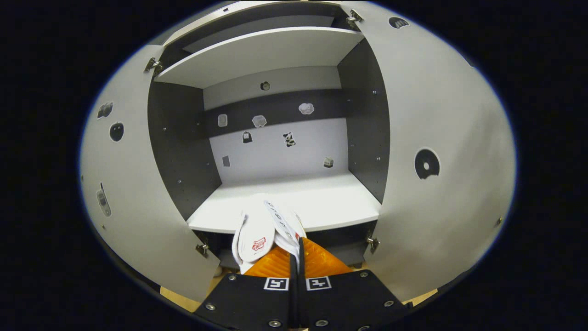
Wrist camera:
Please tell me the depth of the spot at (393, 240) as seen from the camera.
A) 0.019 m B) 0.041 m C) 0.196 m D) 0.090 m
Answer:
C) 0.196 m
What distance is the spot at (323, 208) from the camera at?
A) 0.335 m B) 0.493 m
Answer:
A) 0.335 m
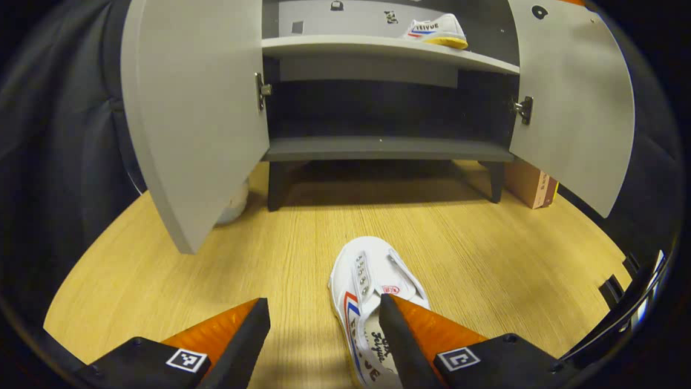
Please tell me the depth of the wooden floor at (265, 257) as seen from the camera.
A) 0.950 m B) 0.337 m C) 0.201 m D) 0.566 m
Answer:
B) 0.337 m
What distance is the shoe cabinet at (384, 49) from the camera at?
A) 0.171 m B) 0.081 m C) 0.361 m D) 0.038 m
Answer:
C) 0.361 m
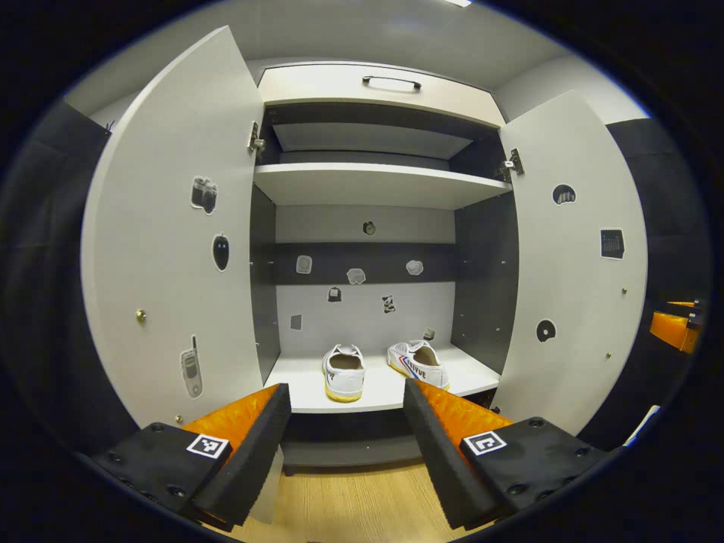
Please tell me the depth of the spot at (282, 331) as seen from the camera.
A) 0.321 m B) 0.624 m
Answer:
B) 0.624 m
What distance is the cabinet shelf at (308, 385) from the camera at?
A) 1.382 m B) 0.790 m C) 0.452 m
Answer:
C) 0.452 m
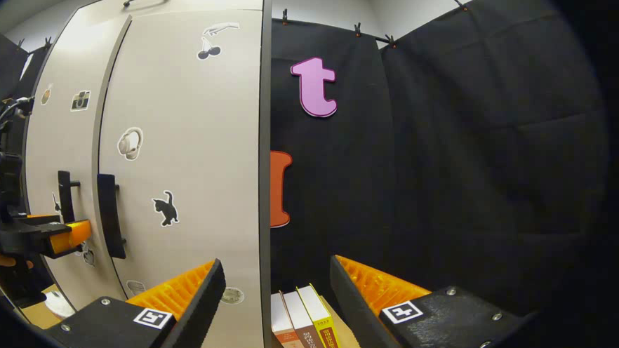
Please tell me the depth of the spot at (174, 76) as seen from the camera.
A) 0.528 m B) 0.252 m C) 2.313 m D) 1.105 m
Answer:
B) 0.252 m
What distance is the pale shoe cabinet at (201, 128) from the camera at?
A) 0.274 m B) 0.561 m
Answer:
A) 0.274 m
